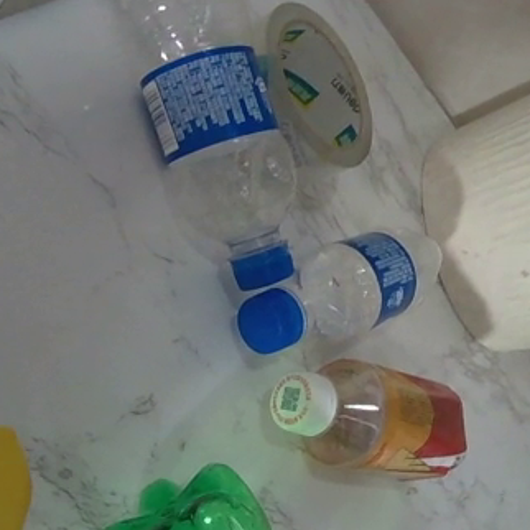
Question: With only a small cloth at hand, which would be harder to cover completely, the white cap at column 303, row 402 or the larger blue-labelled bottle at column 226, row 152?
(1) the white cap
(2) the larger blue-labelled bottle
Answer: (2)

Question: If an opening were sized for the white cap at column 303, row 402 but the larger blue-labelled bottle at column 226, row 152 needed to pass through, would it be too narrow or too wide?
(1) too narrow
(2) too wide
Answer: (1)

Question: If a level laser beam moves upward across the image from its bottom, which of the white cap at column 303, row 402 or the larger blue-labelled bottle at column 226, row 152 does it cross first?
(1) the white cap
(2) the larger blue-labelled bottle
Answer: (1)

